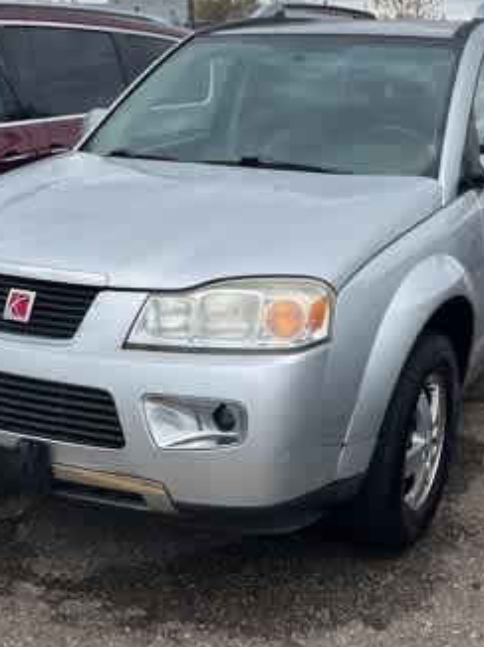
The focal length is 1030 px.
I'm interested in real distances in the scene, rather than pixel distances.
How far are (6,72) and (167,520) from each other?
11.9ft

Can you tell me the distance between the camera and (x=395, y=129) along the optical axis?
3844 mm

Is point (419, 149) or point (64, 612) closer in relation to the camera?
point (64, 612)

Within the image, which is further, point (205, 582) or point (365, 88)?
point (365, 88)

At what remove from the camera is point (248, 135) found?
159 inches

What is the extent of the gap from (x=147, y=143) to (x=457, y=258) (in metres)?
1.39

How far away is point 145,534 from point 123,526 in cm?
10

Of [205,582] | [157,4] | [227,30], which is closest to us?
[205,582]

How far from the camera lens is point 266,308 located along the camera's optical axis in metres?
2.82

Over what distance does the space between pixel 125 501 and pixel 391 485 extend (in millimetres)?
844

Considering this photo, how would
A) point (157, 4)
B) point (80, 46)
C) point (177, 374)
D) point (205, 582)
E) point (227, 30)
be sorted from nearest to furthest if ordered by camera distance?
point (177, 374) < point (205, 582) < point (227, 30) < point (80, 46) < point (157, 4)

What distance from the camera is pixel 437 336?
11.3ft

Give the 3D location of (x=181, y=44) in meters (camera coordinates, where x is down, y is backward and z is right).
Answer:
(-1.25, -4.75, -0.27)

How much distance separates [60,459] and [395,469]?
1033 mm

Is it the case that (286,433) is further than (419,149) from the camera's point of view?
No

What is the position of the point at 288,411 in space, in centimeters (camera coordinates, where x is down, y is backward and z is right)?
(24, -275, 13)

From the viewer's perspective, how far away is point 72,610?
3141mm

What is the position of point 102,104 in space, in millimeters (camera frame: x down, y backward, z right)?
(-1316, -6335, -841)

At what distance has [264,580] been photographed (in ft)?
10.9

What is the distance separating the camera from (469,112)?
387 centimetres

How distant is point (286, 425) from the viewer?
2.75 metres

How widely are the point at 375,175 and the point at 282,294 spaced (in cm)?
99

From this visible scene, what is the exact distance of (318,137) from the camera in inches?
154
